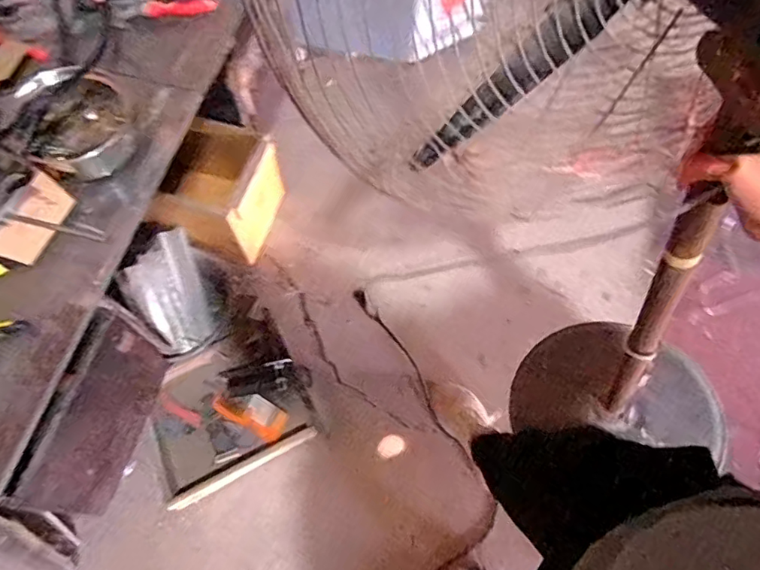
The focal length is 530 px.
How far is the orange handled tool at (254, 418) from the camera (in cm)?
136.5
